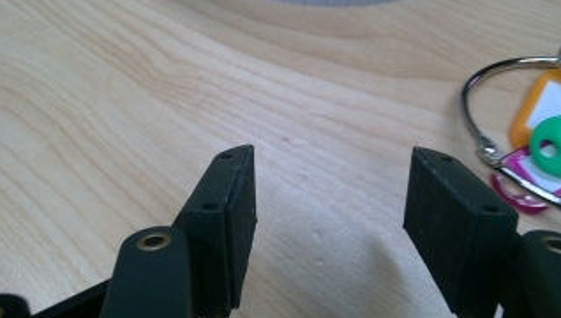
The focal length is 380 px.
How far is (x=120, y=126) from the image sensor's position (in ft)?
0.486

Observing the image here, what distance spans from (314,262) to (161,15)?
0.439ft

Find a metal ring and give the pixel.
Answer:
(493,152)

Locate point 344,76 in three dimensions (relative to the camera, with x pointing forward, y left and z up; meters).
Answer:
(0.156, -0.026, 0.033)

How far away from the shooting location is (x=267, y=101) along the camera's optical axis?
0.496ft

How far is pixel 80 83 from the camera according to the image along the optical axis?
16.0cm

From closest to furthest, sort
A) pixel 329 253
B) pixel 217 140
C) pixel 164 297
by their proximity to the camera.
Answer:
1. pixel 164 297
2. pixel 329 253
3. pixel 217 140

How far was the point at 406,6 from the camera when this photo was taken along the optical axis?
17.8 cm

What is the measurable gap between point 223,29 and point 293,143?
7.0 cm

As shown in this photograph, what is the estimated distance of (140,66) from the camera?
16.4 cm

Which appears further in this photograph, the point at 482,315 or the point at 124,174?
the point at 124,174

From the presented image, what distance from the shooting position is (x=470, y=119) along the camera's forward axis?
13.8 cm

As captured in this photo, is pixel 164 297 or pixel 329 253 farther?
pixel 329 253

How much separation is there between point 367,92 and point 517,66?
6.6 centimetres

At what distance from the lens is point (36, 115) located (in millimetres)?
153

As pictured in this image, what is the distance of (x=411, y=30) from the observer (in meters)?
0.169

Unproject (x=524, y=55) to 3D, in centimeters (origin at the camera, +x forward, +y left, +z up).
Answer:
(16.0, -10.6, 4.5)

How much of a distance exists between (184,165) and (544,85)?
14.1cm
